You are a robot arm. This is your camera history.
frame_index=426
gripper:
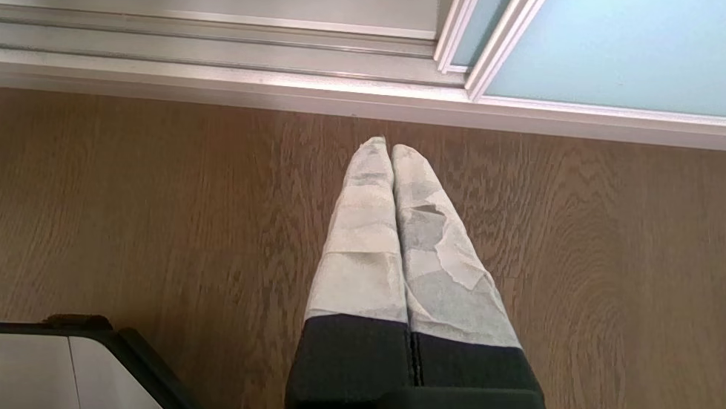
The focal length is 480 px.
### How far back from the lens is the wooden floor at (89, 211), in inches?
I'd estimate 26.3 in.

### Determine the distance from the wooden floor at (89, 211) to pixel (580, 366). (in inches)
Just about 28.3 in.

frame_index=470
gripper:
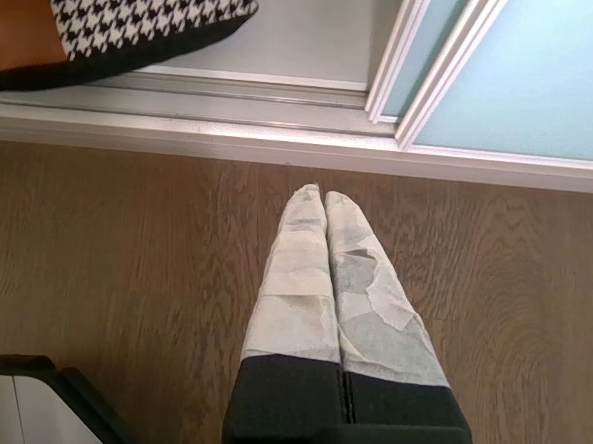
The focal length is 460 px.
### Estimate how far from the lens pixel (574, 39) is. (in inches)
The depth is 16.6 in.

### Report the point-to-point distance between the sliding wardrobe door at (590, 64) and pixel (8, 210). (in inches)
About 30.3 in apart.

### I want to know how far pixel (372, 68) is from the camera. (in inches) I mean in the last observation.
That's 26.8 in.

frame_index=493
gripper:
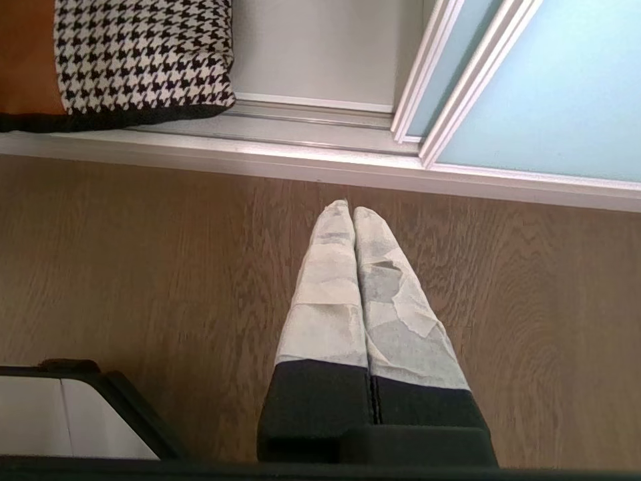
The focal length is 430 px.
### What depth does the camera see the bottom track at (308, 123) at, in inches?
It's 26.5 in away.

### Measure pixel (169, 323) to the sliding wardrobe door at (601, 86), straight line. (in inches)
It comes to 24.8 in.

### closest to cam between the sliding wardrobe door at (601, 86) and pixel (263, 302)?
Closer: the sliding wardrobe door at (601, 86)

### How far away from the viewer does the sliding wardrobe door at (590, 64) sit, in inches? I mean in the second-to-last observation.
The camera is 17.8 in from the sliding wardrobe door at (590, 64).

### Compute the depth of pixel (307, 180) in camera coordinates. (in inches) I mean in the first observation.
27.3 in.

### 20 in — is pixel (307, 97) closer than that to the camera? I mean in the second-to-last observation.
No

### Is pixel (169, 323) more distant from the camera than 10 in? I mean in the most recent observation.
Yes

